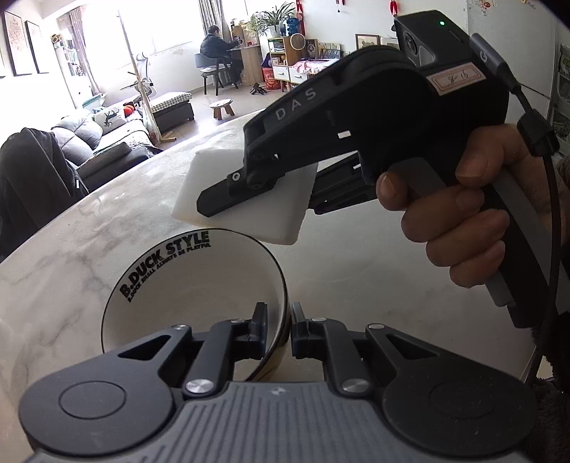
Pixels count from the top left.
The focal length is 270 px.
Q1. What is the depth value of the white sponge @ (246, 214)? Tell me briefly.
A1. From where the picture was taken, the white sponge @ (246, 214) is about 16.2 cm away.

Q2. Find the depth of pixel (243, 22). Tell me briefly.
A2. Along the camera's viewing axis, pixel (243, 22) is 315.2 cm out.

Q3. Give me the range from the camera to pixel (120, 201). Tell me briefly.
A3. Pixel (120, 201) sits 36.1 cm from the camera.

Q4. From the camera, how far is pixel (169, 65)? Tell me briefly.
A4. Along the camera's viewing axis, pixel (169, 65) is 344.3 cm out.

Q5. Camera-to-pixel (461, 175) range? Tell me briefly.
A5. Pixel (461, 175) sits 9.4 cm from the camera.

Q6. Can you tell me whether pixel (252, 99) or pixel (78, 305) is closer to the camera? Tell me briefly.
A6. Of pixel (252, 99) and pixel (78, 305), the camera is closer to pixel (78, 305).

